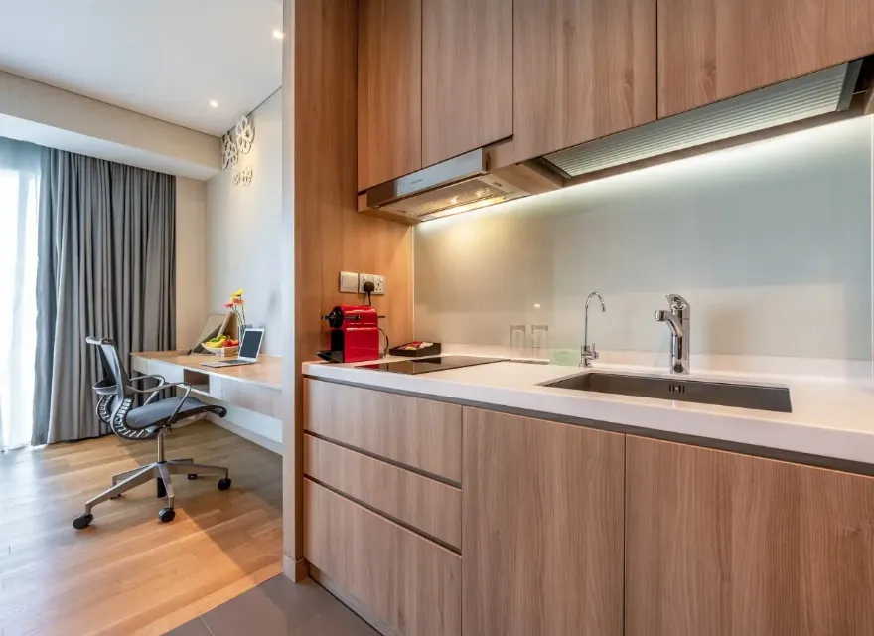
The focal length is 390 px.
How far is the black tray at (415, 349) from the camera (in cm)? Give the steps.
Edges: (389, 348), (441, 348)
True span ≈ 25.4 cm
Span in pixels = 441 - 389 = 52 px
Distance = focal length * true span / span in pixels = 390 * 25.4 / 52 = 190.5 cm
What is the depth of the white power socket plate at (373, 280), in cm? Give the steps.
Edges: (358, 284), (385, 284)
True span ≈ 13.1 cm
Span in pixels = 385 - 358 = 27 px
Distance = focal length * true span / span in pixels = 390 * 13.1 / 27 = 189.2 cm
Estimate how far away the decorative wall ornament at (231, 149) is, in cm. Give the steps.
Edges: (230, 130), (231, 166)
True span ≈ 34.2 cm
Span in pixels = sqrt((231 - 230)^2 + (166 - 130)^2) = 36 px
Distance = focal length * true span / span in pixels = 390 * 34.2 / 36 = 370.5 cm
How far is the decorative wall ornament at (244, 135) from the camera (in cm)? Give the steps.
Edges: (243, 115), (246, 154)
True span ≈ 33.8 cm
Span in pixels = sqrt((246 - 243)^2 + (154 - 115)^2) = 39 px
Distance = focal length * true span / span in pixels = 390 * 33.8 / 39 = 338.0 cm
